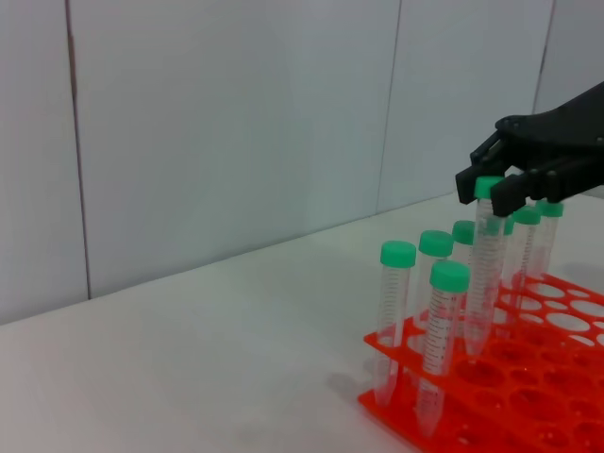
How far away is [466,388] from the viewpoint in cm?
32.4

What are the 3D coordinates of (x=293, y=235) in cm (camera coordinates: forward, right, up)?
(67.3, -0.2, -0.8)

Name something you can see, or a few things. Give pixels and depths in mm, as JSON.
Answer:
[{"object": "rack", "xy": [528, 382], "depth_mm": 341}, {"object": "test tube", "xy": [483, 274], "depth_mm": 347}]

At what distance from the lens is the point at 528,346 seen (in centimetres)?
36.9

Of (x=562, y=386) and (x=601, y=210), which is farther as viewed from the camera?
(x=601, y=210)

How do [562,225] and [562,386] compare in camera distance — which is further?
[562,225]

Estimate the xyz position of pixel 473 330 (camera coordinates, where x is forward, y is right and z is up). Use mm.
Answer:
(356, 109, -63)

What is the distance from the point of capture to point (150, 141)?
0.505m

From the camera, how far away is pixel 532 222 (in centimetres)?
42.9

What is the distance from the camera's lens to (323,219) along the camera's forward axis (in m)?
0.700

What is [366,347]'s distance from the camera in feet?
1.501

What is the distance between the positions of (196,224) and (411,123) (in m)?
0.340

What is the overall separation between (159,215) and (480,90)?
0.534 metres

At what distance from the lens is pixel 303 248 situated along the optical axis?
25.27 inches

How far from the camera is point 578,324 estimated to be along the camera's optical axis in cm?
43.2

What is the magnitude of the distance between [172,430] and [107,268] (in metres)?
0.206

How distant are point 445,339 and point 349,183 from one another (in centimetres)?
40.2
